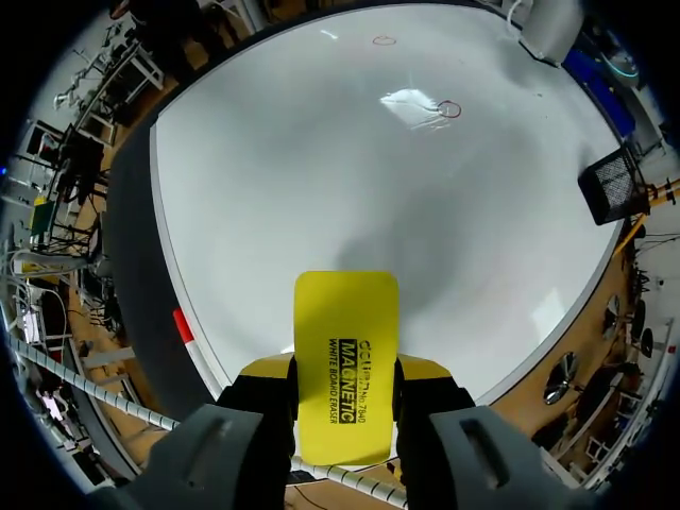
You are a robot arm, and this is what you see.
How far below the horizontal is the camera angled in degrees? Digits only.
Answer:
81
